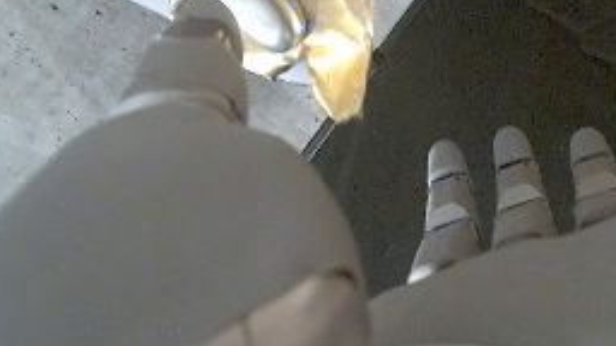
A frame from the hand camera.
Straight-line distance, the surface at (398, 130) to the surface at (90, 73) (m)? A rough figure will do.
0.51 metres

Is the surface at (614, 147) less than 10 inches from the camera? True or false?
false

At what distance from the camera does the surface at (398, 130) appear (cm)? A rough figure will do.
86 centimetres

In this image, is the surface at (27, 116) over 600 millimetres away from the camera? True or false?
true

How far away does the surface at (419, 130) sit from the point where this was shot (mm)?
813 millimetres

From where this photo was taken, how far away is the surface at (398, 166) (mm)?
823 millimetres

